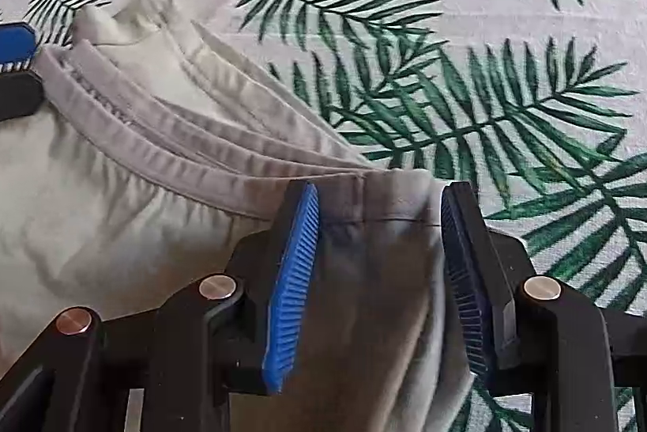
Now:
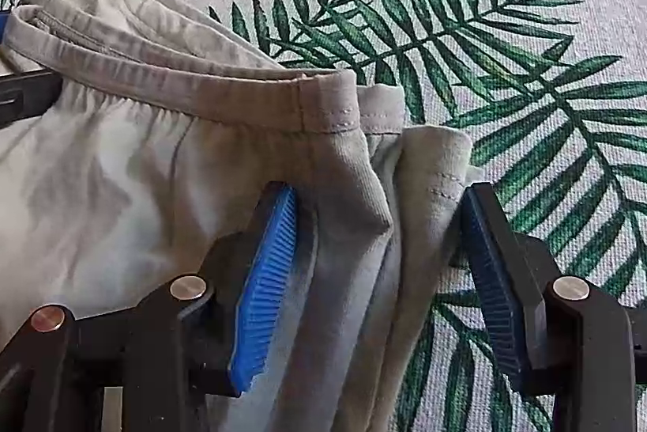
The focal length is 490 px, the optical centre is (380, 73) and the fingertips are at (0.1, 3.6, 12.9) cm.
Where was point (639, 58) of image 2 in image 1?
out of view
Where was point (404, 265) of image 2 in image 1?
[444, 355]
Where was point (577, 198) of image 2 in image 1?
[613, 295]
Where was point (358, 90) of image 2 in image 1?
[417, 178]
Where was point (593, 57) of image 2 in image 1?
[643, 153]
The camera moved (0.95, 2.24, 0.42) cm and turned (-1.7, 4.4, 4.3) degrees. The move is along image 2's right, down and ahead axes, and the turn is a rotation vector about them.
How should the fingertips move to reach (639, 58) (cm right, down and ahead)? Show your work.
Match in image 1: out of view, so can't triangulate
Estimated depth ≈ 15.2 cm
Right of the camera ≈ 9.0 cm
Down from the camera ≈ -0.5 cm
From the fingertips = (right, down, depth) − fingertips = (9.0, -0.5, 15.2) − (0.1, 3.6, 12.9) = (8.9, -4.1, 2.3) cm
Between the fingers? no
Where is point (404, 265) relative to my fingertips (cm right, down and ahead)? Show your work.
Match in image 1: (444, 355)
Lens distortion: too large to triangulate
Estimated depth ≈ 11.5 cm
Right of the camera ≈ 0.6 cm
Down from the camera ≈ 4.8 cm
From the fingertips = (right, down, depth) − fingertips = (0.6, 4.8, 11.5) − (0.1, 3.6, 12.9) = (0.5, 1.2, -1.4) cm
Between the fingers? yes
